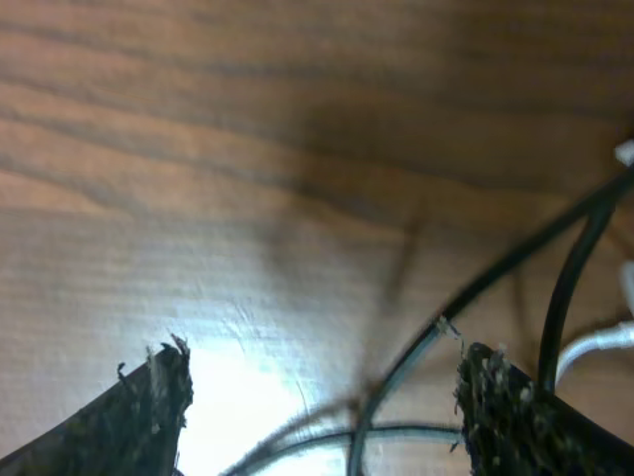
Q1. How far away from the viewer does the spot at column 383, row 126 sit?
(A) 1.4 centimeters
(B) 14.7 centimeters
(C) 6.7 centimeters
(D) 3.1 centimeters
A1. (B)

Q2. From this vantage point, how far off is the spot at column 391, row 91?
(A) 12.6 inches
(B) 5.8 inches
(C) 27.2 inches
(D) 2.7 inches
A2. (B)

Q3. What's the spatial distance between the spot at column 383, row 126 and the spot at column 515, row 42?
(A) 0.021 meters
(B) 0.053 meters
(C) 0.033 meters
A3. (B)

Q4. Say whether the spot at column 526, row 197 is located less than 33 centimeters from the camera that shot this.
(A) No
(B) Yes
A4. (B)

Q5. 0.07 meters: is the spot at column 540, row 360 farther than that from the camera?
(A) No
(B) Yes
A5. (B)

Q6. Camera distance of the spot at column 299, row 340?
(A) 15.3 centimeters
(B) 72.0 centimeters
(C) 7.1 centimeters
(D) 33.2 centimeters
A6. (A)

